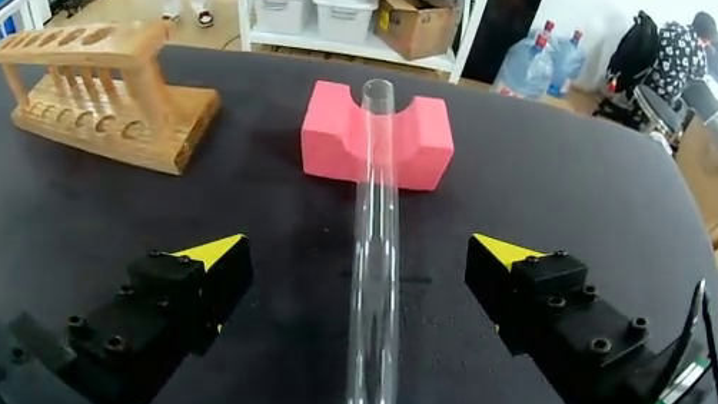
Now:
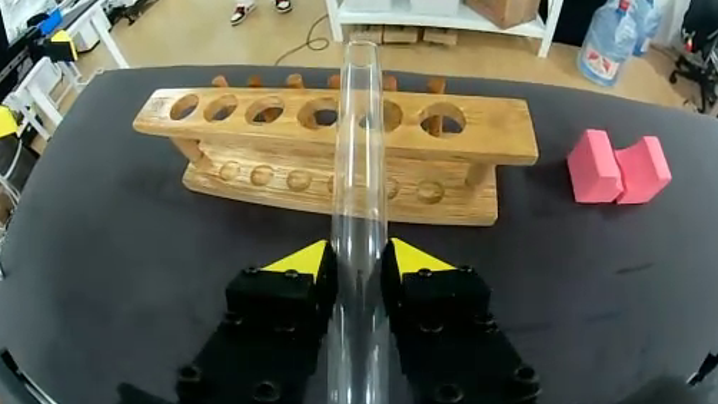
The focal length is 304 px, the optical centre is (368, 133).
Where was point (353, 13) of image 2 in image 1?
[264, 33]
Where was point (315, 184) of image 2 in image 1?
[71, 118]
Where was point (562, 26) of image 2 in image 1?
[473, 62]
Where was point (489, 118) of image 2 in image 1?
[129, 32]
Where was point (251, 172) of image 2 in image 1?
[45, 109]
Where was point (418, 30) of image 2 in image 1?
[325, 56]
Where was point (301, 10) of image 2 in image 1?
[220, 27]
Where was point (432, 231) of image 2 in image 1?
[131, 170]
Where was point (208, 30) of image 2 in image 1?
hidden
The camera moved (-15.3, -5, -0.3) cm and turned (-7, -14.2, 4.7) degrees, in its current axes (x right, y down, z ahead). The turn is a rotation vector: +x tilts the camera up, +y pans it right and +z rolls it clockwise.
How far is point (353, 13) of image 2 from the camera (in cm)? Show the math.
Match in image 1: (264, 33)
Lens distortion: too large to triangulate
Estimated depth ≈ 148.9 cm
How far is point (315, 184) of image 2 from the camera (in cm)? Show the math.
Match in image 1: (71, 118)
Lens distortion: too large to triangulate
Estimated depth ≈ 20.2 cm
